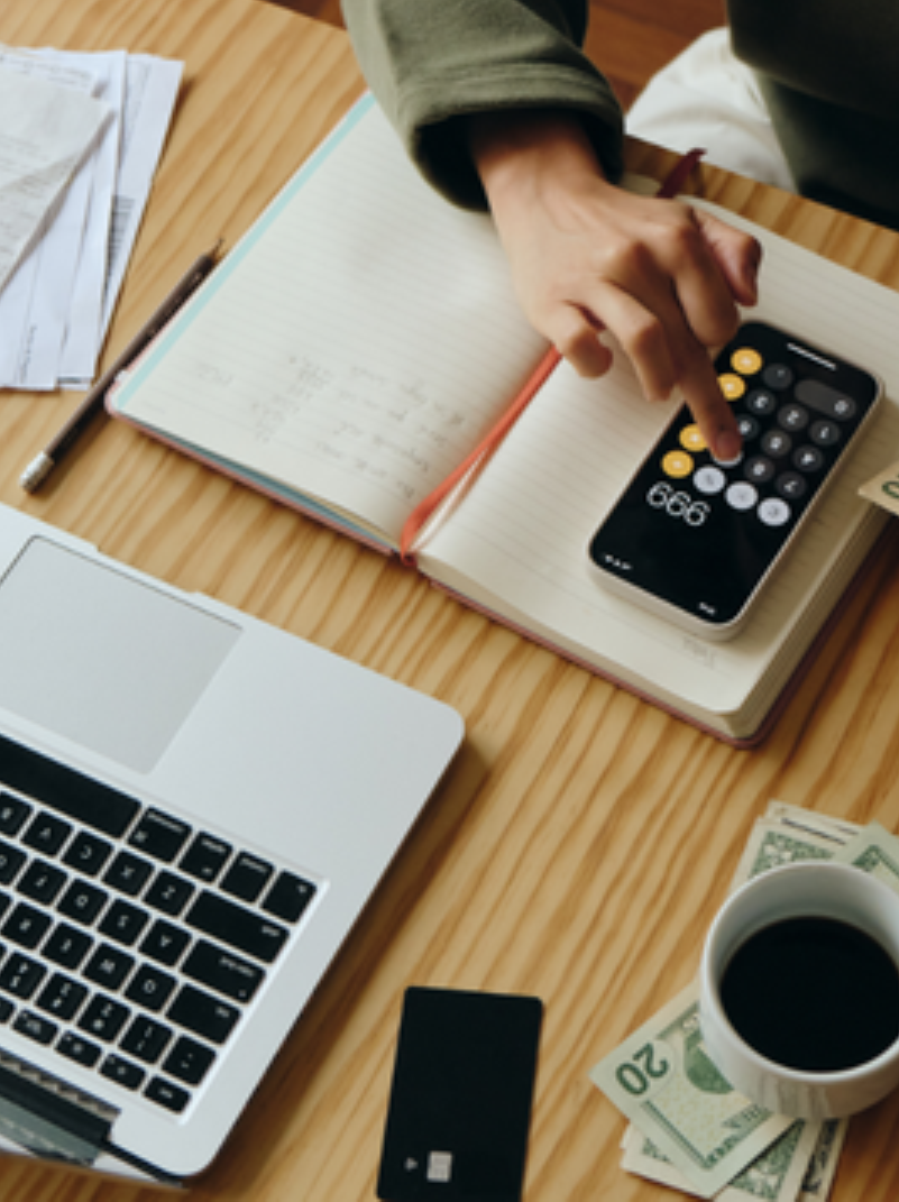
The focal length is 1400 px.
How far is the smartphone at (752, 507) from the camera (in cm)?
73.5
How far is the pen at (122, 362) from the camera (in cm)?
81.2
